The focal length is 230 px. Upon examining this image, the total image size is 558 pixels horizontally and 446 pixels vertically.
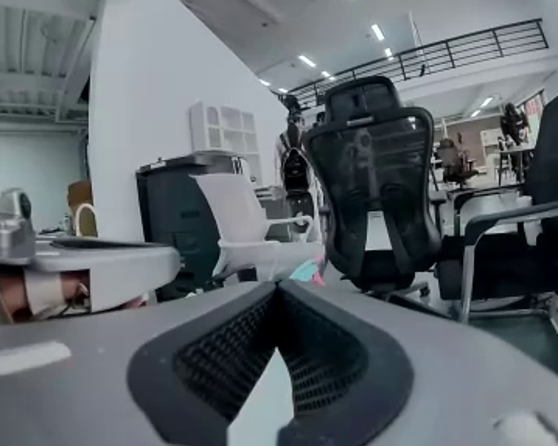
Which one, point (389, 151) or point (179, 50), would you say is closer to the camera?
point (389, 151)

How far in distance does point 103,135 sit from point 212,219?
32.87 inches

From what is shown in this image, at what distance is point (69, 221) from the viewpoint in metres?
2.16

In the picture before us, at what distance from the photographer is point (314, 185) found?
241.8cm

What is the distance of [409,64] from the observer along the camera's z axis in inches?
160.38

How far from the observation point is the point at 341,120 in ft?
2.63

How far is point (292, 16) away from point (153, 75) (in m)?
4.91

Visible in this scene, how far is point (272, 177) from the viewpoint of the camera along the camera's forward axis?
3.78 m

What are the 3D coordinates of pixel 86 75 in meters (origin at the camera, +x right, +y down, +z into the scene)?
(-2.301, -1.594, 1.916)

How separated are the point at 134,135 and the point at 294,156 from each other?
58.94 inches

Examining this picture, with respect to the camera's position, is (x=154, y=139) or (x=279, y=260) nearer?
(x=279, y=260)

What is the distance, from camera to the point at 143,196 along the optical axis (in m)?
1.38

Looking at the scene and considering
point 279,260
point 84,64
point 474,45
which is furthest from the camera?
point 474,45

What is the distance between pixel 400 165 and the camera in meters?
0.81

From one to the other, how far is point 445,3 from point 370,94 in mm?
5549

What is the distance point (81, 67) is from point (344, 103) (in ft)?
9.41

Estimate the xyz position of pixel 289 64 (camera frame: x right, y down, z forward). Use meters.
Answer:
(0.328, -4.555, 5.781)

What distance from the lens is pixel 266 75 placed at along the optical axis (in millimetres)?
6269

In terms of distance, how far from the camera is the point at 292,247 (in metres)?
1.15

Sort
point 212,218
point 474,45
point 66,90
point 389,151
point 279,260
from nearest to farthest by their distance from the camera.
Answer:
1. point 389,151
2. point 279,260
3. point 212,218
4. point 66,90
5. point 474,45

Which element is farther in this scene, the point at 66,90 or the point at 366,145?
the point at 66,90

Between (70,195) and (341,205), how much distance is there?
239.1 centimetres

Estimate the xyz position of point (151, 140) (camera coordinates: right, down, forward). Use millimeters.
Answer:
(-1329, -801, 2138)
